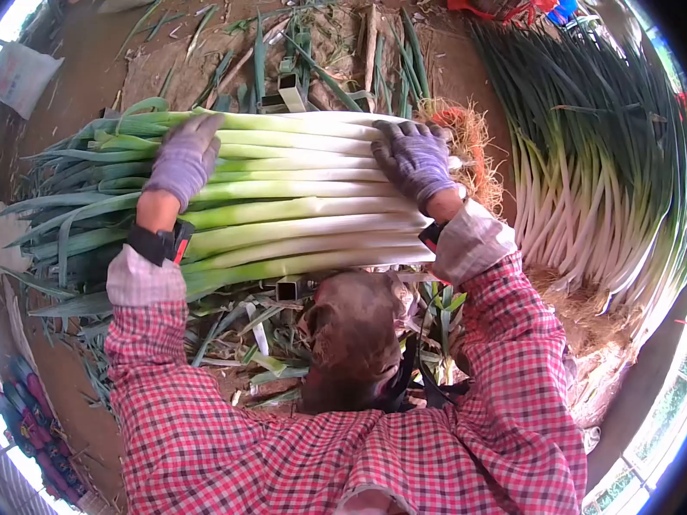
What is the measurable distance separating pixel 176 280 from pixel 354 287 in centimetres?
20.2

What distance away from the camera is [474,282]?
0.888ft

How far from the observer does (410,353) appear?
1.715 feet

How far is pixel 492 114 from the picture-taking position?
0.69 m

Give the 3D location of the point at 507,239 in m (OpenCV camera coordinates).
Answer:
(0.194, -0.021, 0.268)

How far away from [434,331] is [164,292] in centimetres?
71.4

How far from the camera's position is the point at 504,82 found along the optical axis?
0.66m

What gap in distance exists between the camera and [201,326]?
76.1 cm

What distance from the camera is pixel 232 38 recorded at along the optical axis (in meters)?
0.67

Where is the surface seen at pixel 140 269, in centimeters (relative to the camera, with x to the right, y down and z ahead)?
(-19.9, 1.2, 20.4)

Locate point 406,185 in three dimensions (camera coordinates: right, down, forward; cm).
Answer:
(8.5, -9.5, 33.6)

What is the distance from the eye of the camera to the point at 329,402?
34.0cm

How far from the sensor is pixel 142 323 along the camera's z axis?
8.13 inches

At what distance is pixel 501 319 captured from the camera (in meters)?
0.24
